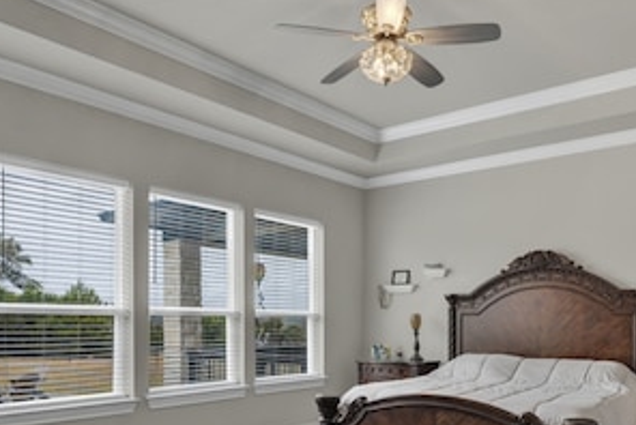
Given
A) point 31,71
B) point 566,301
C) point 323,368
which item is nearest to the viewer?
point 31,71

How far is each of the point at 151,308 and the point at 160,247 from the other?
0.50m

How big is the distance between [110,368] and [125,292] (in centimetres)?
58

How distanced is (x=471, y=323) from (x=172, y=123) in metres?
3.29

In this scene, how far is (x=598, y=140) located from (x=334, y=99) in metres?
2.36

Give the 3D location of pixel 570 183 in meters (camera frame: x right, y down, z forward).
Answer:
(2.33, -0.25, 5.76)

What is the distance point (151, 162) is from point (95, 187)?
50cm

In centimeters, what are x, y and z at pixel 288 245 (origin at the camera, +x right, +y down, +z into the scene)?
(-28, 36, 646)

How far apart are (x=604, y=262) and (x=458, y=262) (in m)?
1.47

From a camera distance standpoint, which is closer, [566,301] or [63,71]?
[63,71]

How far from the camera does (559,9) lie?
3.98 meters

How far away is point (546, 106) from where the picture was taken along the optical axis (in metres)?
5.35

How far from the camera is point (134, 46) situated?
4506 millimetres

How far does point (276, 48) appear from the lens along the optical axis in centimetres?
472

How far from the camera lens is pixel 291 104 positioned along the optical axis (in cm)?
559

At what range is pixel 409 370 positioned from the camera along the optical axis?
6.14 meters

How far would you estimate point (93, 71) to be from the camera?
4.50m

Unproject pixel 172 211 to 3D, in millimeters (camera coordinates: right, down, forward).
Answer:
(-1178, 20, 5404)

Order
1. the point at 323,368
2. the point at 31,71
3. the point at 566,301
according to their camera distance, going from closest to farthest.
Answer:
1. the point at 31,71
2. the point at 566,301
3. the point at 323,368

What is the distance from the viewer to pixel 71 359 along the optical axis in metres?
4.56

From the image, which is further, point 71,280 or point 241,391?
point 241,391

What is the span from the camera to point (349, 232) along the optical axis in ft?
23.2
